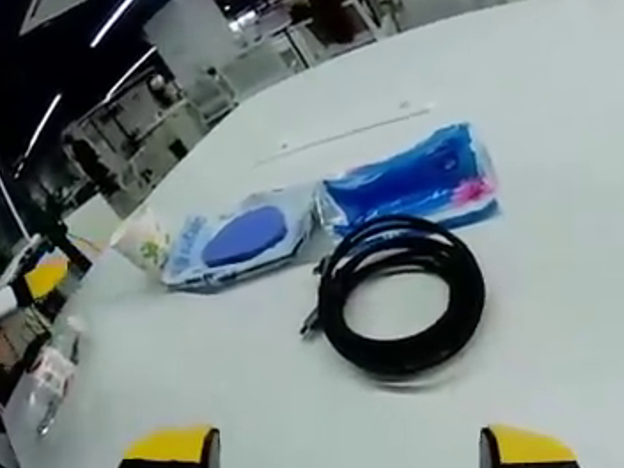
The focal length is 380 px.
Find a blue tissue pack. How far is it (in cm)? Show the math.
Position in the image: (438, 181)
Opposite edges: (322, 220), (490, 164)
Size in pixels = sqrt((490 - 322)^2 + (220 - 164)^2) = 177 px
Physical size ≈ 14.0 cm
Depth = focal length * physical size / size in pixels = 380 * 14.0 / 177 = 30.1 cm
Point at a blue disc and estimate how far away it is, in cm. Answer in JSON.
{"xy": [257, 229], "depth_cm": 36.8}
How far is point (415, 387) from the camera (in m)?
0.184
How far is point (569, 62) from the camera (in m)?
0.342
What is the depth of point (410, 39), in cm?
73.4
